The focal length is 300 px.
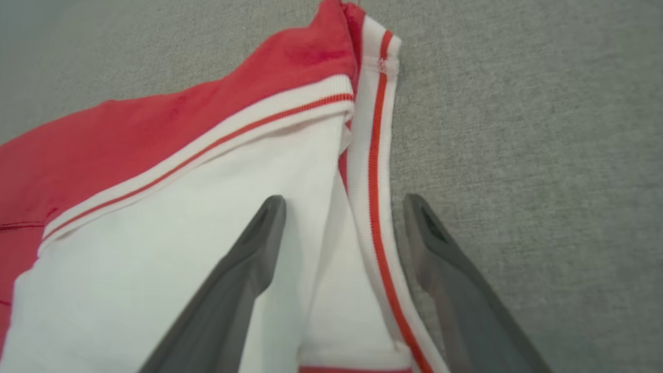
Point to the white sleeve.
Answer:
(156, 253)

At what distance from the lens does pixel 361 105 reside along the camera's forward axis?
0.12 metres

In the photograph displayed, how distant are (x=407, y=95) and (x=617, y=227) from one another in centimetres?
8.0

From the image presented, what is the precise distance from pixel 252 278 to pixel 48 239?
0.14 m

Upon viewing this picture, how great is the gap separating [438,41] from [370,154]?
2.35 inches

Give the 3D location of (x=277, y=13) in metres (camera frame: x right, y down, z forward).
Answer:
(-0.030, -0.096, 0.164)

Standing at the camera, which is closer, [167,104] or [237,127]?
[237,127]

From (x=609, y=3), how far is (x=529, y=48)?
3.7 centimetres

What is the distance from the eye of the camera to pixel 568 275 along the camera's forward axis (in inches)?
3.37

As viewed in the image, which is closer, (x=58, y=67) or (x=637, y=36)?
(x=637, y=36)

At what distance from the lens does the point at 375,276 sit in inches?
3.91

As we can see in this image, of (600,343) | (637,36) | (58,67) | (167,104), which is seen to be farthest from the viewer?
(58,67)

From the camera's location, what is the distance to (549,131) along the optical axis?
100 mm

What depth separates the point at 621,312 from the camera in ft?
0.26

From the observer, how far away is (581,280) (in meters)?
0.08

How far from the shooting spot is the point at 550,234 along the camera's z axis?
0.296ft

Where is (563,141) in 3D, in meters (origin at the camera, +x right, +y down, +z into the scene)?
(0.077, -0.015, 0.097)

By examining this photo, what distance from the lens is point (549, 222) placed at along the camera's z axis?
91 mm
